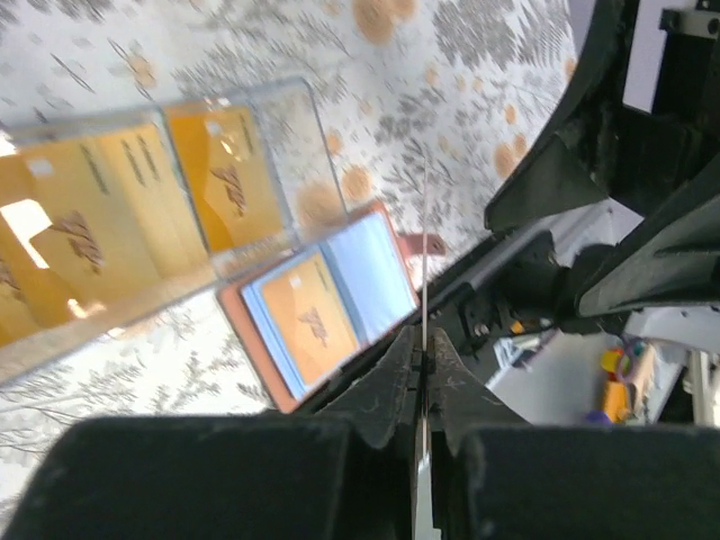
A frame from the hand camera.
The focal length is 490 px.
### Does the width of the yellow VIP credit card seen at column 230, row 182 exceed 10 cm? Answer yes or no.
No

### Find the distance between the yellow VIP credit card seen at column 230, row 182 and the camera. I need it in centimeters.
Estimated at 31.6 cm.

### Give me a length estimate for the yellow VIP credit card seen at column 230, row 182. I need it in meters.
close to 0.086 m

